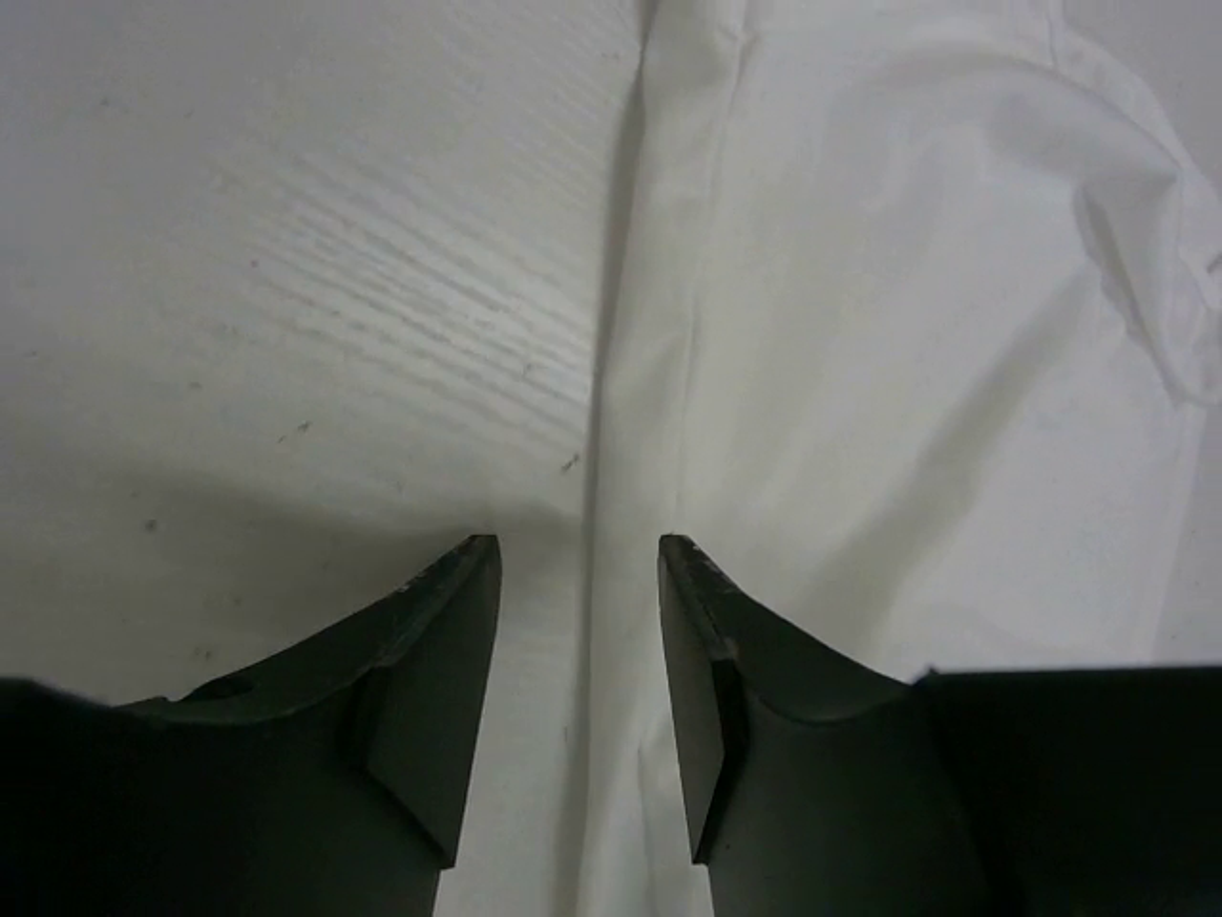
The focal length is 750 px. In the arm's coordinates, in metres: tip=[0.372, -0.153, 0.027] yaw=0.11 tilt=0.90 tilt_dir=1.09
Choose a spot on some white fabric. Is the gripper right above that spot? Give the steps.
White fabric: pixel (913, 362)
Where the gripper would land: (538, 537)
Gap right in the picture ≈ 0.126 m
Gap up in the picture ≈ 0.034 m
Picture right, in the arm's axes = (cos(yaw), sin(yaw)) = (cos(0.11), sin(0.11)) = (0.994, 0.110)
Picture up, in the arm's axes = (-sin(yaw), cos(yaw)) = (-0.110, 0.994)
Move = gap right × picture right + gap up × picture up = 0.126 × (0.994, 0.110) + 0.034 × (-0.110, 0.994) = (0.122, 0.048) m
Target = tip + move = (0.372, -0.153) + (0.122, 0.048) = (0.494, -0.105) m
Length of the move = √(0.122² + 0.048²) = 0.131 m
Lined up (within 0.02 m)? 0.131 ≥ 0.02, so no
